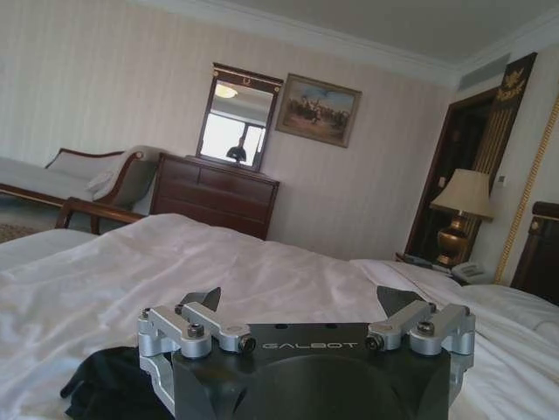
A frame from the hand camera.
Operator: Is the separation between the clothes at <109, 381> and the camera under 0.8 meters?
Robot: yes
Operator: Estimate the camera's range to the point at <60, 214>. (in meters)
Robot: The camera is 1.753 meters from the point at <60, 214>.
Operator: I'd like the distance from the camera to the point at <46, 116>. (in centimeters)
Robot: 354.4 centimeters from the camera.
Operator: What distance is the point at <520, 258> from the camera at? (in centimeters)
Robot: Looks like 202.9 centimeters.
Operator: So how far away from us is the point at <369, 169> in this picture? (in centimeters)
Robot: It's 369.6 centimeters away.
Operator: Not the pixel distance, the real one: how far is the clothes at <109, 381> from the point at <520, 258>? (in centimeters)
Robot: roughly 227.3 centimeters
